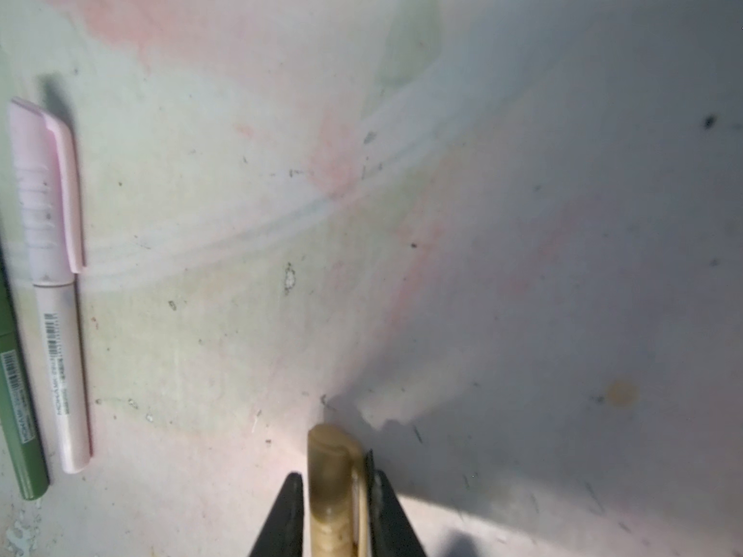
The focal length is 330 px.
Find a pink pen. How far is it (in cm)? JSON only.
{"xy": [41, 137], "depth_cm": 11.0}
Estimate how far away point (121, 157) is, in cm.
11.0
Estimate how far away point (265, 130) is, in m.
0.091
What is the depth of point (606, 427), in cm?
7.6
